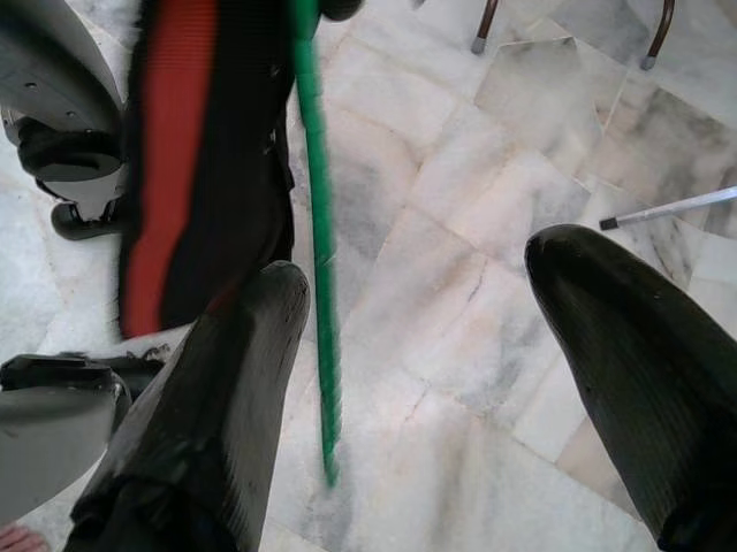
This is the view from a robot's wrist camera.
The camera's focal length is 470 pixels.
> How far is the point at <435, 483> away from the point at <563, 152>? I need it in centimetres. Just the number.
72.6
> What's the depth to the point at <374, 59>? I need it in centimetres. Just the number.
91.7
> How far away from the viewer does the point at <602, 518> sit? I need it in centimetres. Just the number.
89.0
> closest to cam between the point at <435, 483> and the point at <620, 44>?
point at <435, 483>
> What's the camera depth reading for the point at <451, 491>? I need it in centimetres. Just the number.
81.4
